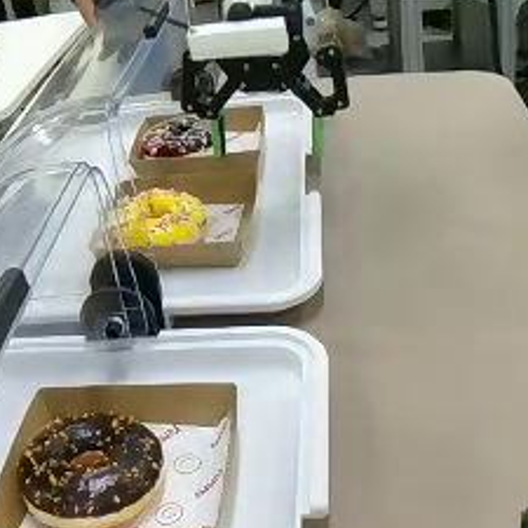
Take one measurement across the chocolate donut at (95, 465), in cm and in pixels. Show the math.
Real size ≈ 8.9 cm
Edges: (19, 472), (160, 472)
Apparent size = 160 - 19 = 141 px
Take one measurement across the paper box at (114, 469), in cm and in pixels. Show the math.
Real size ≈ 14.6 cm
Edges: (3, 469), (233, 469)
Apparent size = 233 - 3 = 230 px
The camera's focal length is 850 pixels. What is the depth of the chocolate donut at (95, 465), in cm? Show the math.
Depth = focal length × real size / apparent size = 850 × 8.9 / 141 = 53.7 cm
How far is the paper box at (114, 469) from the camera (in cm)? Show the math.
Depth = focal length × real size / apparent size = 850 × 14.6 / 230 = 54.0 cm
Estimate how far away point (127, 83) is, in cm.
65.3
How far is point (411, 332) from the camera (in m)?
0.642
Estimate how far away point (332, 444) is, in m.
0.553
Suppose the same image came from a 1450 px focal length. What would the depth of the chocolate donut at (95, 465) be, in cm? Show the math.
Depth = focal length × real size / apparent size = 1450 × 8.9 / 141 = 91.5 cm
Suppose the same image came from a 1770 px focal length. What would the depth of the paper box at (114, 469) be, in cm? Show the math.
Depth = focal length × real size / apparent size = 1770 × 14.6 / 230 = 112.4 cm
